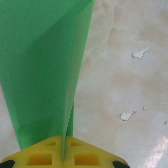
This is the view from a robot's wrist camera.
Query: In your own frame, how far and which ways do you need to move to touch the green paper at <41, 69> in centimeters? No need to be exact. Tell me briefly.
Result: 2 centimetres left, 3 centimetres up and 4 centimetres forward.
